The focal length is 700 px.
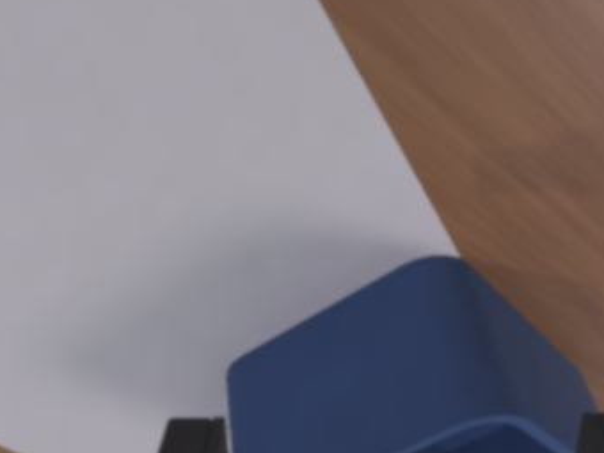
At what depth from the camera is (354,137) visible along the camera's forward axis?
0.220 meters

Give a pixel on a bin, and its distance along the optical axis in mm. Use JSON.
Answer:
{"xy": [398, 400], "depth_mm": 245}

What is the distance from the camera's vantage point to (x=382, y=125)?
21.8 centimetres

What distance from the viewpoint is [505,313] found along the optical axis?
0.286 m

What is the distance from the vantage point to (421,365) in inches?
9.68

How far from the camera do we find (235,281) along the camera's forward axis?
0.873ft
